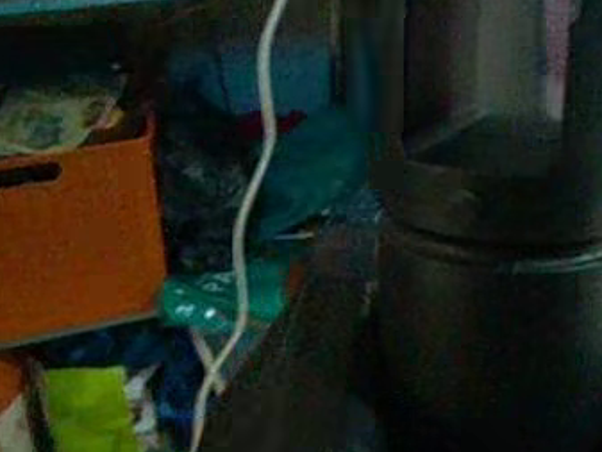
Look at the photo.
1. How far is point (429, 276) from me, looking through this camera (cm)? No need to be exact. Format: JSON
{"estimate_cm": 6}
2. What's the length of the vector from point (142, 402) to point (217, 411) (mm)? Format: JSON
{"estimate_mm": 935}
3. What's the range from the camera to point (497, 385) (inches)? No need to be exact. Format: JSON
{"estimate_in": 2}
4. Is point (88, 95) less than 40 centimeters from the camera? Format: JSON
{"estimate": false}
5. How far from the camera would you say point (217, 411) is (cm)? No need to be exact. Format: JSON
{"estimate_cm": 6}
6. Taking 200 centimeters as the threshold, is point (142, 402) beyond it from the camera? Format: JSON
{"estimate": false}
